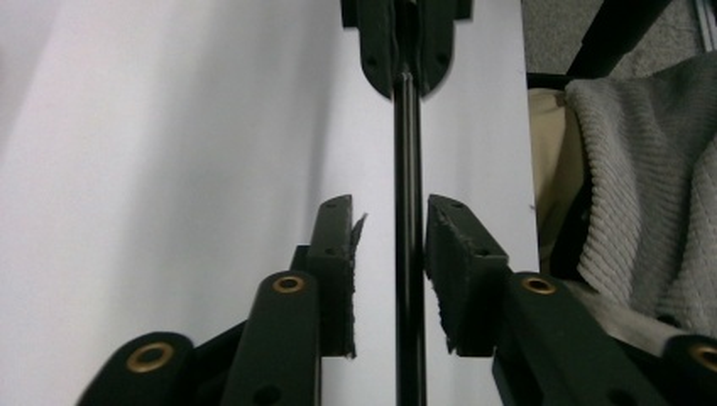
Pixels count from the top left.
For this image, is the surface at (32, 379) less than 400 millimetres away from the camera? Yes
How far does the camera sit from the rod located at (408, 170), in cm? 8.9 centimetres
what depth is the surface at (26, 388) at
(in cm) 16.7 centimetres
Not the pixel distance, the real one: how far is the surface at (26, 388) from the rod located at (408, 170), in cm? 20.4 centimetres
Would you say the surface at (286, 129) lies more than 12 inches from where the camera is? No
